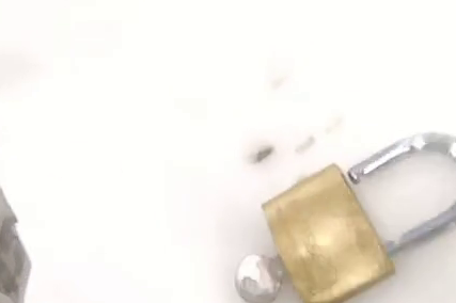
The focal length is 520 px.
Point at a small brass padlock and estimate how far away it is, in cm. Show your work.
Location: (325, 237)
Edge pixels: (325, 168), (387, 275)
Apparent size = √((387 − 325)² + (275 − 168)²) = 124 px
Real size ≈ 4.0 cm
Depth = focal length × real size ÷ apparent size = 520 × 4.0 ÷ 124 = 16.8 cm
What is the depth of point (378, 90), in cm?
20.4
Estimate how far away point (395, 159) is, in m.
0.191
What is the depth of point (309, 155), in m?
0.206
